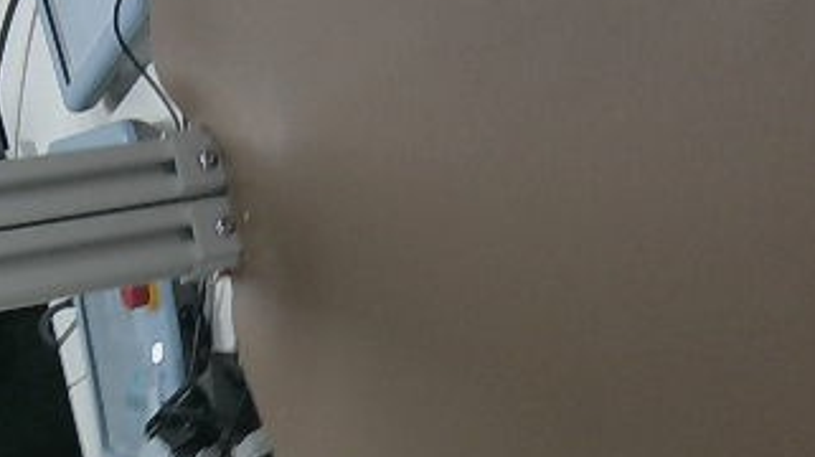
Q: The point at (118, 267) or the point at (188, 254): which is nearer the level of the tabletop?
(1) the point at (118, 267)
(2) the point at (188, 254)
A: (2) the point at (188, 254)
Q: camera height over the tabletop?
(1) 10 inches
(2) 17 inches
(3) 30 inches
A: (1) 10 inches
